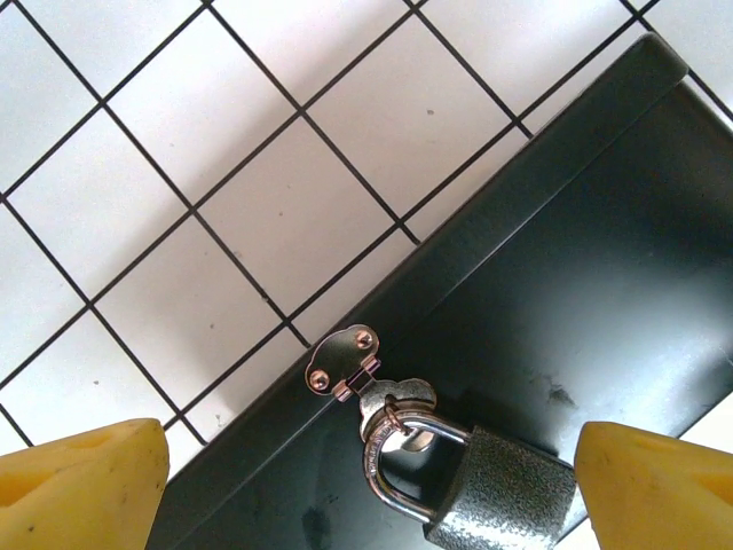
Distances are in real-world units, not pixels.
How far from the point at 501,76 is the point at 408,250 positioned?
0.128 metres

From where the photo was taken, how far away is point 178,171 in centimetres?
30.9

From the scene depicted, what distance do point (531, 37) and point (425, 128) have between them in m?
0.090

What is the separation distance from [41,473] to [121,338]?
0.271m

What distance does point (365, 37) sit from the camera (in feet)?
0.979

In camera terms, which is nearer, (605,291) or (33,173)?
(605,291)

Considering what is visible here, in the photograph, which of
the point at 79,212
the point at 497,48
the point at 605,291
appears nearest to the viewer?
the point at 605,291

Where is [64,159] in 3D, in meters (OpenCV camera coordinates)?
(-0.211, -0.083, 0.316)

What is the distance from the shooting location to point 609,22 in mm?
286

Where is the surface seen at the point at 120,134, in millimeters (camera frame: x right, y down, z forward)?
(-169, -99, 312)

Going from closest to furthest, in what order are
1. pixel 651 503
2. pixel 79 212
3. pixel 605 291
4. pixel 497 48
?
pixel 651 503 < pixel 605 291 < pixel 497 48 < pixel 79 212

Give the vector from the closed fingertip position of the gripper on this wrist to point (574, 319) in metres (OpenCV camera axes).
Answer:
(0.081, -0.018, 0.082)

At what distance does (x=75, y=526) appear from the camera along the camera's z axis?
67mm

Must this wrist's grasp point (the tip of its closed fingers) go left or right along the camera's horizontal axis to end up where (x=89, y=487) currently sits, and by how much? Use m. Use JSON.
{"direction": "left", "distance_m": 0.044}

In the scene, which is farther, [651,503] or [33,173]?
[33,173]

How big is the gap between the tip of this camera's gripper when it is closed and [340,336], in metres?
0.087

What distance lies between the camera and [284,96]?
0.995 feet

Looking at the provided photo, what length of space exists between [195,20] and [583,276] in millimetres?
298

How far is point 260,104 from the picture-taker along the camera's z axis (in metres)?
0.304

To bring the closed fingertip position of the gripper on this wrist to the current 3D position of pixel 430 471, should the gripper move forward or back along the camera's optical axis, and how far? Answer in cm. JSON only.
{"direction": "forward", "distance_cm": 9.4}

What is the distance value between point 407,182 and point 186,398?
0.210 metres

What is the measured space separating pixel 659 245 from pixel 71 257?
0.350 meters

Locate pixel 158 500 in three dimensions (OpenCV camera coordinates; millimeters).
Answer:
(-42, 46, 92)

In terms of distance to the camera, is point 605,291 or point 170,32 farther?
point 170,32

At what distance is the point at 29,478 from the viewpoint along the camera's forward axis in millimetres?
71

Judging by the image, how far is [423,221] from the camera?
297 millimetres

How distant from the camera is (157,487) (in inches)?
3.57
